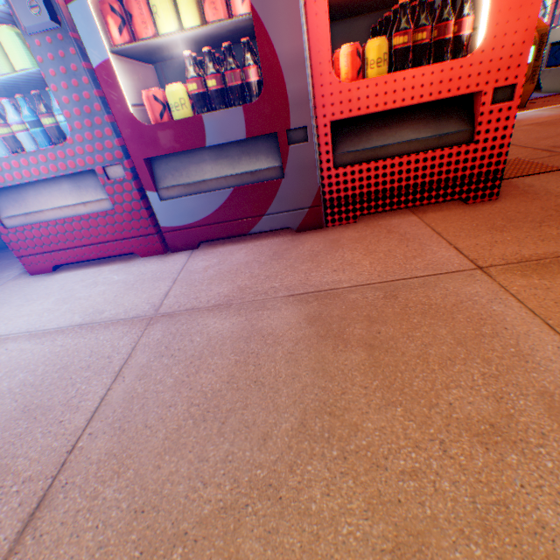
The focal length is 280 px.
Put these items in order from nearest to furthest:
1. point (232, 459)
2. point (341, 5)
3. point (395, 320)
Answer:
point (232, 459) < point (395, 320) < point (341, 5)

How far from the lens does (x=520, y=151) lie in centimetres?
262

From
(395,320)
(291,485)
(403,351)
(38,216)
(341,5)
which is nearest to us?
(291,485)

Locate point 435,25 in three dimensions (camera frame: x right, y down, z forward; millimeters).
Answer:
(812, -1329, 1464)

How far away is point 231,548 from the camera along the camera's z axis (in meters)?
0.58

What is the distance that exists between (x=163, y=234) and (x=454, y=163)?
1968 millimetres

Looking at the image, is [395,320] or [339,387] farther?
[395,320]

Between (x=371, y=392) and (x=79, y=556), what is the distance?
79 centimetres

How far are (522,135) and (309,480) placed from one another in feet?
13.8

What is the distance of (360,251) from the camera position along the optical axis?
1.55m

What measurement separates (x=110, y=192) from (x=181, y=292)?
2.92 ft

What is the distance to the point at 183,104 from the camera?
5.29 ft

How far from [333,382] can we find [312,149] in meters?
1.34

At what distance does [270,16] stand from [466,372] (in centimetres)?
173

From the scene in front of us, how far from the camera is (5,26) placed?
1.49 metres

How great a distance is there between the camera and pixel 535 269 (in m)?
1.16

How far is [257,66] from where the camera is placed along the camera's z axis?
1551 millimetres

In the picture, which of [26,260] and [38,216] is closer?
[38,216]

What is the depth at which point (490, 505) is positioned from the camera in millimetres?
568

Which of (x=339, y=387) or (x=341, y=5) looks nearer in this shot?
(x=339, y=387)

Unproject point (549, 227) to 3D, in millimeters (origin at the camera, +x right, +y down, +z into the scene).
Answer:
(1363, -268, 1418)

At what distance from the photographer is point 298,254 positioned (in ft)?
5.44

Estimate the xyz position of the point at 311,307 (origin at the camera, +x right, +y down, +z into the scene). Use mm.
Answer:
(138, 119, 1211)
